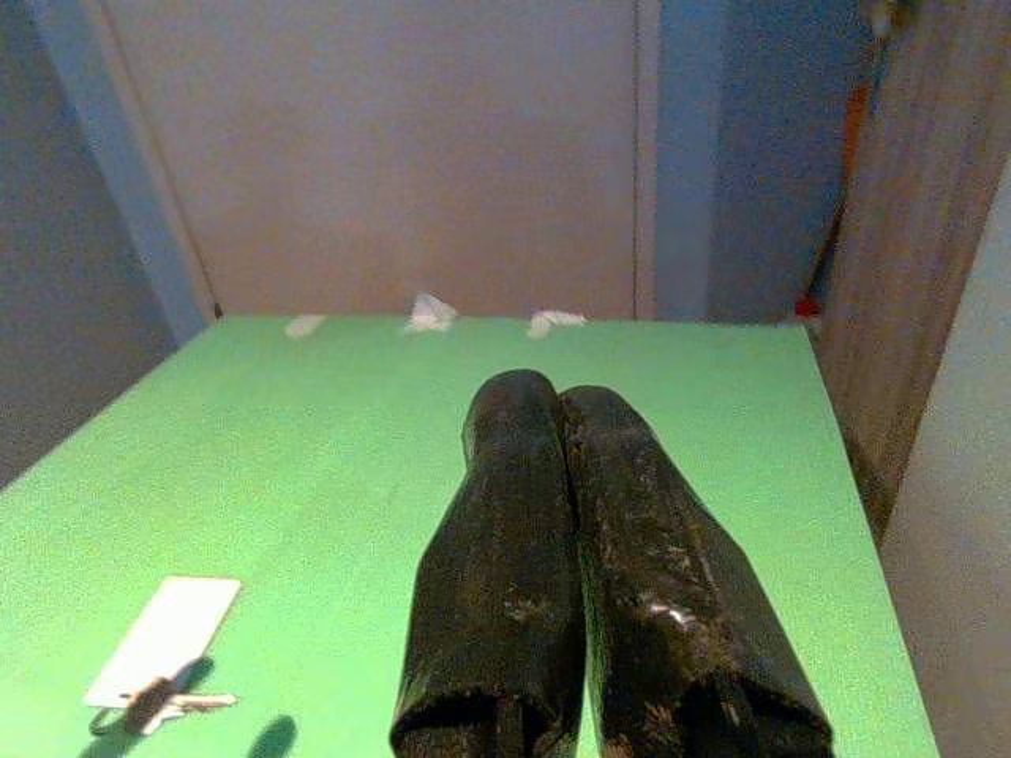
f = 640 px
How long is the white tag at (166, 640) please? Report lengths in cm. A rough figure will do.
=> 8
